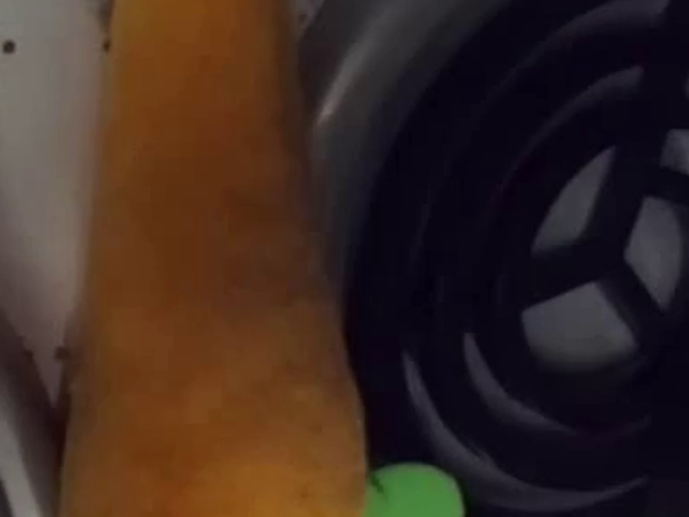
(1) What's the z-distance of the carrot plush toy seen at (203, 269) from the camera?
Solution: 17.7 centimeters
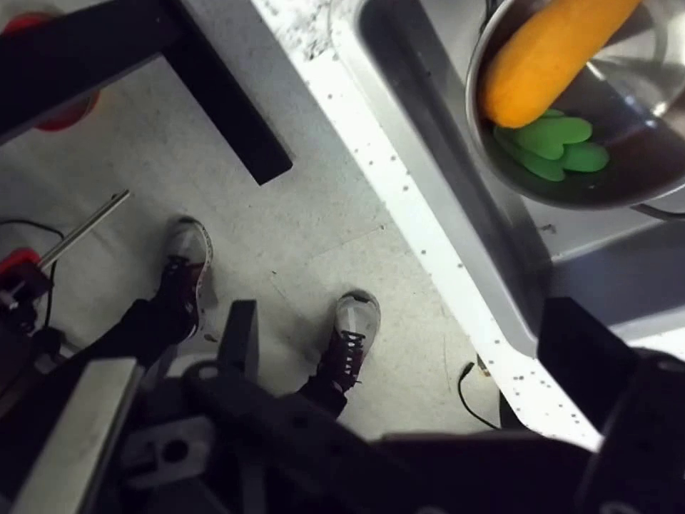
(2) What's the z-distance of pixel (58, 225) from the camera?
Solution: 110.8 centimeters
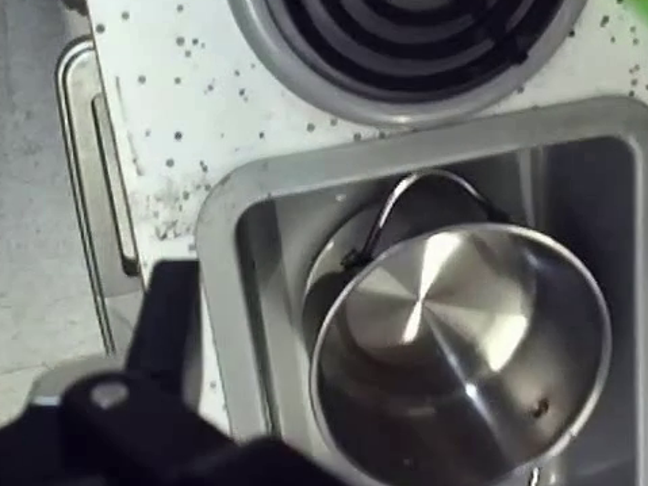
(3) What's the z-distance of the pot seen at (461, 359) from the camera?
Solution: 45.6 centimeters
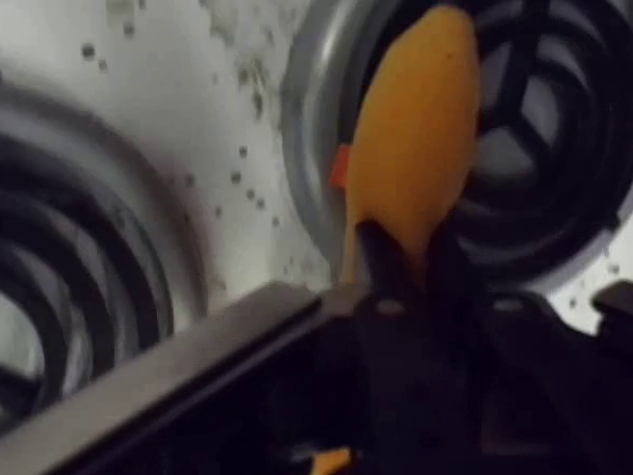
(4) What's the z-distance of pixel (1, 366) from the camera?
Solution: 19.9 centimeters
